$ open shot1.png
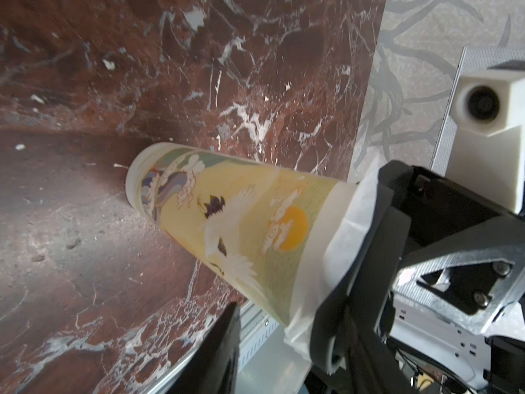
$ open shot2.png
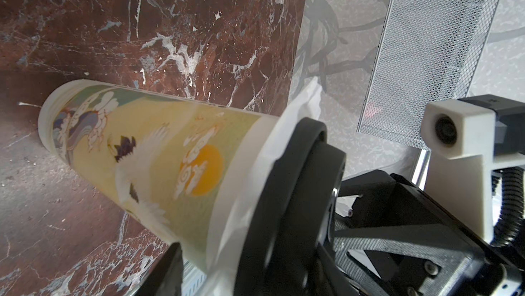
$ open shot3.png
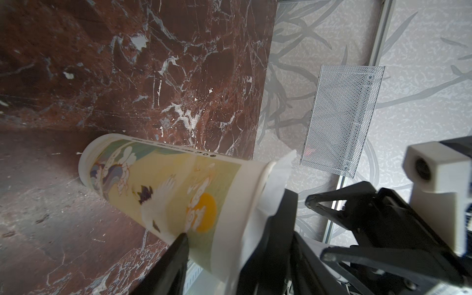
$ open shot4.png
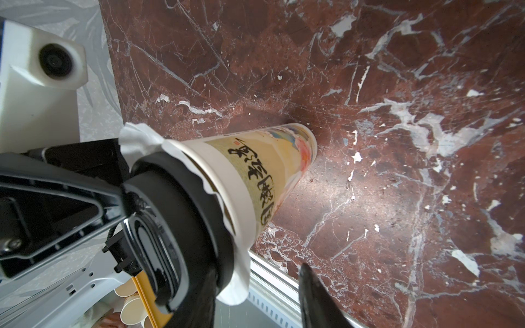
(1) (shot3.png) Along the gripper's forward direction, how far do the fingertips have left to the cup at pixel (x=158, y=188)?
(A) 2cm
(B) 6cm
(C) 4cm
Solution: A
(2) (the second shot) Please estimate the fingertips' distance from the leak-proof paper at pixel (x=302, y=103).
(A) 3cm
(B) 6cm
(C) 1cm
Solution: B
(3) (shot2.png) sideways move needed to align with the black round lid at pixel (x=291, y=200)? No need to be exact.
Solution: 2cm to the right
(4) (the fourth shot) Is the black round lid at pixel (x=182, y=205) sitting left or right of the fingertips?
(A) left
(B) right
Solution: A
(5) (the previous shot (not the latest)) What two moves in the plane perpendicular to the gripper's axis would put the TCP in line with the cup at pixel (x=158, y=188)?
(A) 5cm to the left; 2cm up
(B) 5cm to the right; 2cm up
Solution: A
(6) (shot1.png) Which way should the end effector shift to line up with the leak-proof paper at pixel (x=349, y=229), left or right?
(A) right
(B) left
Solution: A
